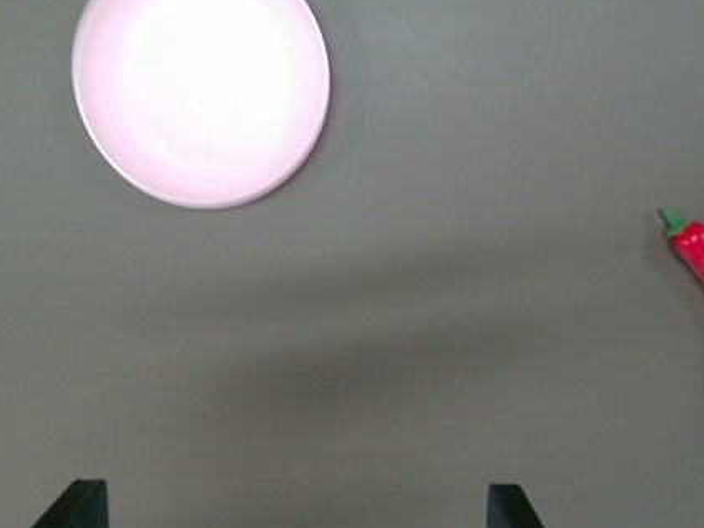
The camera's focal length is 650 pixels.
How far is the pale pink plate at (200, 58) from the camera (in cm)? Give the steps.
True size ≈ 19.7 cm
Edges: (73, 73), (327, 73)
Apparent size = 327 − 73 = 254 px
Depth = focal length × true size / apparent size = 650 × 19.7 / 254 = 50.4 cm
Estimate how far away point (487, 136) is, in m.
0.521
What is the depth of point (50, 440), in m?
0.572
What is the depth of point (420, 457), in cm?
56.8
